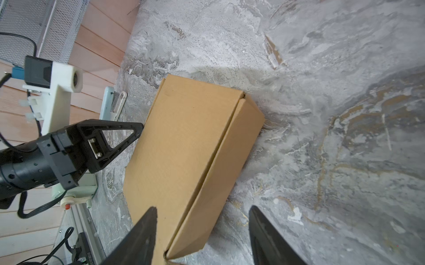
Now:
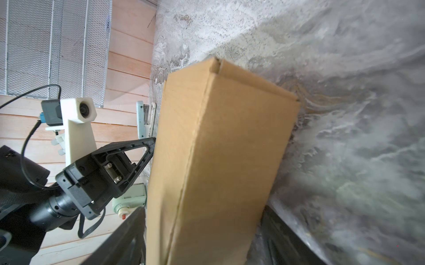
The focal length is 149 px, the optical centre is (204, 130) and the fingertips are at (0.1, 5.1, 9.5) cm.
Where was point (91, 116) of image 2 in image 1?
[78, 87]
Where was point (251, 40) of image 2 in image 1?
[234, 75]
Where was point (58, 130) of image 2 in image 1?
[34, 92]
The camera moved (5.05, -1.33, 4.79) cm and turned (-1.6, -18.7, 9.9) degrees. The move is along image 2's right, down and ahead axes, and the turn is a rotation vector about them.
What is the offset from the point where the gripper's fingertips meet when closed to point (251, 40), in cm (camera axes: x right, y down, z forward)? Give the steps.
Same point in image 1: (234, 75)
Lens distortion: small
With the camera's turn undone = (234, 75) rotated by (1.6, 18.7, -9.9) degrees = (278, 54)
Disparity in x = 278 - 251 = 27 px
Pixels from centre = 278 - 204 = 74 px
Depth = (focal length * move right - pixels from centre * move ahead) / disparity = (149 * 5.05 - 74 * 4.79) / 27 = (752.45 - 354.46) / 27 = 397.99 / 27 = 14.7 cm
Right of the camera: about 4.7 cm
Down from the camera: about -8.4 cm
From the fingertips = (right, down, depth) - fingertips = (4.7, -8.4, 14.7) - (0.1, 5.1, 9.5) = (4.6, -13.5, 5.2) cm
Between the fingers? no
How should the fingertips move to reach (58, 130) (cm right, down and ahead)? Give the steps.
Same point in image 1: (34, 92)
Lens distortion: small
With the camera's turn undone = (34, 92) rotated by (1.6, 18.7, -9.9) degrees = (114, 117)
Disparity in x = 114 - 58 = 56 px
Pixels from centre = 114 - 204 = -90 px
Depth = (focal length * move right - pixels from centre * move ahead) / disparity = (149 * 5.05 - (-90) * 4.79) / 56 = (752.45 - (-431.1)) / 56 = 1183.55 / 56 = 21.1 cm
Right of the camera = (x - centre x) * depth / focal length = (58 - 204) * 21.1 / 149 = -20.7 cm
Down from the camera = (y - centre y) * depth / focal length = (130 - 130) * 21.1 / 149 = 0.0 cm
From the fingertips = (right, down, depth) - fingertips = (-20.7, 0.0, 21.1) - (0.1, 5.1, 9.5) = (-20.8, -5.1, 11.6) cm
Between the fingers? no
